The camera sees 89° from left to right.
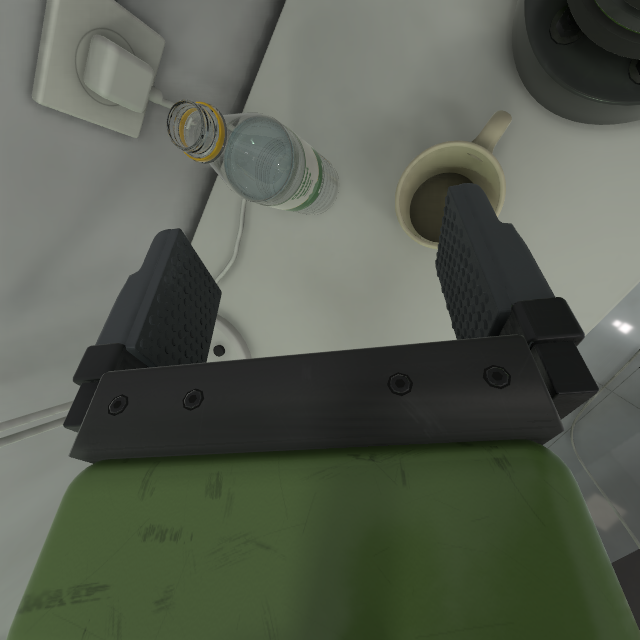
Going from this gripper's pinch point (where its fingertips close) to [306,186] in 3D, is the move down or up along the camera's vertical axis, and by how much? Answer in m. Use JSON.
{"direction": "up", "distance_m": 0.087}

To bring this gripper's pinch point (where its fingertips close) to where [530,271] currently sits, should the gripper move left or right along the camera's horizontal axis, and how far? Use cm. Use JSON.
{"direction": "right", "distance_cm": 5.4}

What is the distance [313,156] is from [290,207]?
48 millimetres

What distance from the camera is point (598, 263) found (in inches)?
11.99

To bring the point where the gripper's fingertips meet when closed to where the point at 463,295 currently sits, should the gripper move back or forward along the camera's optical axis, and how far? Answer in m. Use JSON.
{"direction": "back", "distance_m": 0.027}

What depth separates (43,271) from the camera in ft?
1.010

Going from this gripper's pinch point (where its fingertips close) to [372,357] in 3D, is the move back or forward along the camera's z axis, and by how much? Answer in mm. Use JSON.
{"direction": "back", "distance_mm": 61}

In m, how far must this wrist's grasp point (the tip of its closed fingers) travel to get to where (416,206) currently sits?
0.251

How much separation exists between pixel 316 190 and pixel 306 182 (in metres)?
0.029

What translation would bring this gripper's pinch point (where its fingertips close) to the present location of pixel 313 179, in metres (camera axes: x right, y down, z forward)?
(-0.004, -0.096, 0.158)

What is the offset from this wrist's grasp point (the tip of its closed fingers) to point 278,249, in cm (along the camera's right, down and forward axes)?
(-5.1, -6.0, 27.9)

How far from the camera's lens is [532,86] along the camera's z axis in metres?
0.282

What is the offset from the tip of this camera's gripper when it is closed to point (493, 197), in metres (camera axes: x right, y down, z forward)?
(0.141, -0.070, 0.132)

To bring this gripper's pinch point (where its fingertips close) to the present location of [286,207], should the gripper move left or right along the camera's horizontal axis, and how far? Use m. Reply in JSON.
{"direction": "left", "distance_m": 0.029}

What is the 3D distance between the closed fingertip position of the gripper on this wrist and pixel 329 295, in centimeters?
27.1

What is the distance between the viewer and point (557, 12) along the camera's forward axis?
24.1cm

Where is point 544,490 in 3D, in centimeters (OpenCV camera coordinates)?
(3.4, 2.6, 4.9)

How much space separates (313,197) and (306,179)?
0.035 metres

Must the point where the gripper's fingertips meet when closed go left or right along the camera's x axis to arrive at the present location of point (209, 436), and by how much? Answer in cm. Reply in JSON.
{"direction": "left", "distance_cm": 2.0}

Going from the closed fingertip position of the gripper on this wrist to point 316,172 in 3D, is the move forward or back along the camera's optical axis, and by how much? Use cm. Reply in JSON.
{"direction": "forward", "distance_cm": 16.0}
